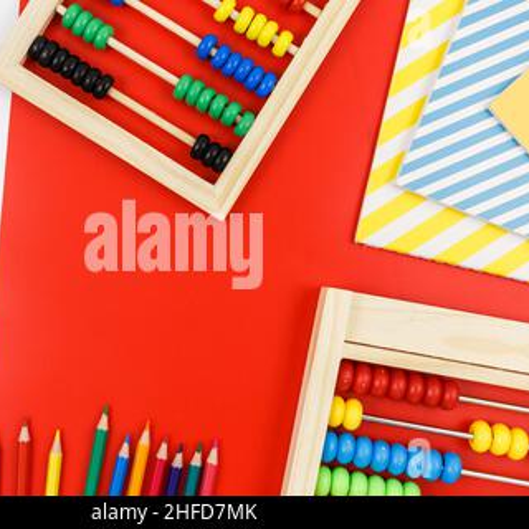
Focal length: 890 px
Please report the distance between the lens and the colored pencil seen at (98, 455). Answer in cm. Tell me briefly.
49.4 cm, roughly.

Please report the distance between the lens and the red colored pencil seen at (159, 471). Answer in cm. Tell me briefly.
49.0 cm, roughly.

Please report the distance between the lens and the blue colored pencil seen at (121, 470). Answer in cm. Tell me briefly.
49.0 cm, roughly.

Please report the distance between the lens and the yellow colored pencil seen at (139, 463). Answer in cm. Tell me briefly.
49.2 cm, roughly.

